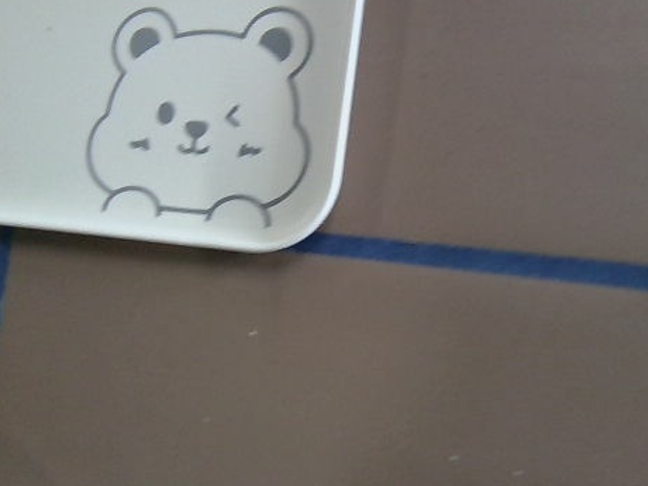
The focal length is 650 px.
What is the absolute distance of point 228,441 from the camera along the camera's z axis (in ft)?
0.953

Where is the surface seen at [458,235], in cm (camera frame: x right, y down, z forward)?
(5.6, -0.3, 27.1)

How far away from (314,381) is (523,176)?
0.406 feet

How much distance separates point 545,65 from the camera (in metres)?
0.268

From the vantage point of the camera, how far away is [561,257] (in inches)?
10.20

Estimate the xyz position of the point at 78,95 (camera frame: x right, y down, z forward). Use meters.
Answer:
(-0.123, -0.074, 0.331)

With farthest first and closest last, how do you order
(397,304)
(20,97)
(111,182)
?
(20,97) → (111,182) → (397,304)

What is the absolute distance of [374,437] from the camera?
273 mm

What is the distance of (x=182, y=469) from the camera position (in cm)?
29.5

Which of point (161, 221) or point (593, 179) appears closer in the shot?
point (593, 179)

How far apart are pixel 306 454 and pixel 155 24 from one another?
21.6 cm

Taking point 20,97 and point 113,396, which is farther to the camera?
point 20,97

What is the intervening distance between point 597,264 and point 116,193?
0.220 meters

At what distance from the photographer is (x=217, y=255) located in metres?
0.302

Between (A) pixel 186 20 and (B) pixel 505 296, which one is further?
(A) pixel 186 20

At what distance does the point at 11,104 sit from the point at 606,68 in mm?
287

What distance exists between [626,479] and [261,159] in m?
0.201

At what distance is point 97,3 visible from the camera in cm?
33.5

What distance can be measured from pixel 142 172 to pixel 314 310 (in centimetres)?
10.8

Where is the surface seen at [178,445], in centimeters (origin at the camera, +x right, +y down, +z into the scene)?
(-6.6, 9.2, 29.7)

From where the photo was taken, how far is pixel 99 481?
1.004 ft

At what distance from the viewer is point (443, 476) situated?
26.3 cm

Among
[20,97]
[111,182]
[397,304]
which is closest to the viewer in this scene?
[397,304]
